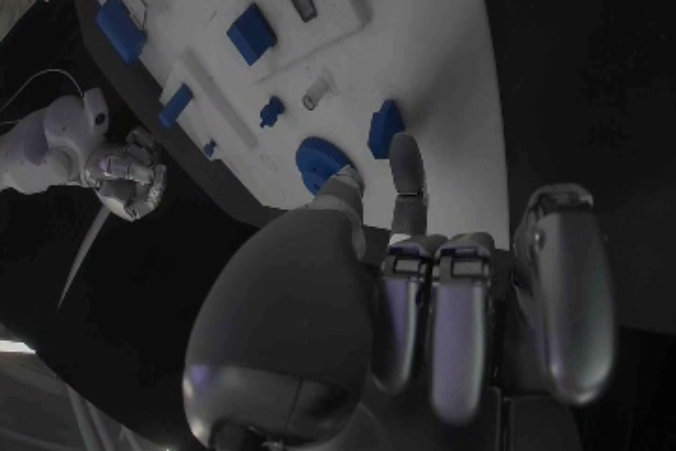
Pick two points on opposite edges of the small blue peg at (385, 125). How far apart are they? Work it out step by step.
Real size: about 2.8 cm
Opposite edges: (370, 153), (398, 104)
Apparent size = sqrt((398 - 370)^2 + (153 - 104)^2) = 56 px
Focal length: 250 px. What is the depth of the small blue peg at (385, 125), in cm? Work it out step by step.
Distance = focal length * real size / apparent size = 250 * 2.8 / 56 = 12.5 cm
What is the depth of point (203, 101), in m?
0.208
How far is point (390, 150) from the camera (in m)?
0.122
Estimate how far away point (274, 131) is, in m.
0.214
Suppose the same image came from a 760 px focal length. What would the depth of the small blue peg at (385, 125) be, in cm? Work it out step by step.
Distance = focal length * real size / apparent size = 760 * 2.8 / 56 = 38.0 cm
